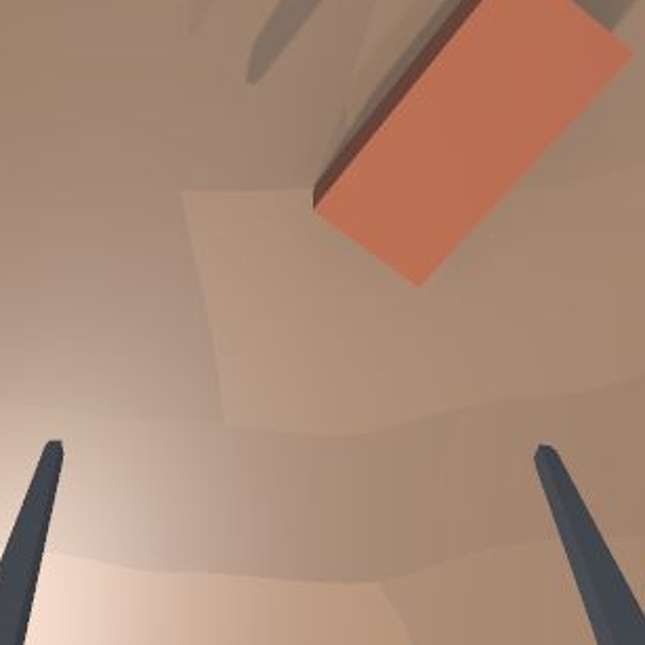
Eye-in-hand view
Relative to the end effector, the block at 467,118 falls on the right.
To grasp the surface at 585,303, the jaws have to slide right.
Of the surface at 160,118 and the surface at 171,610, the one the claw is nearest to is the surface at 160,118.
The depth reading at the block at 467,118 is 15.2 centimeters.
